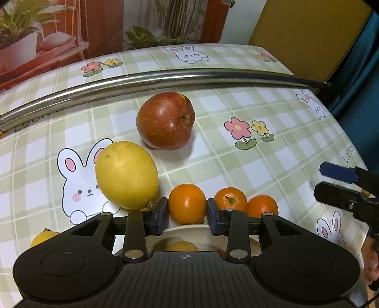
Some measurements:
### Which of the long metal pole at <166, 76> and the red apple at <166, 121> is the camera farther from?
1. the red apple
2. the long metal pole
2

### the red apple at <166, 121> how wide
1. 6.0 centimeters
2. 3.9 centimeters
1

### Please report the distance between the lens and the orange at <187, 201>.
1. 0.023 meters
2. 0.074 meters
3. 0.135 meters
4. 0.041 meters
3

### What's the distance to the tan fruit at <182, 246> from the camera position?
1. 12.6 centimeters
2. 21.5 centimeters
1

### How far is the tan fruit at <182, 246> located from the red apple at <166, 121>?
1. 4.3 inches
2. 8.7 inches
1

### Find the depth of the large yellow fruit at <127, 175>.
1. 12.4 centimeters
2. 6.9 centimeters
1

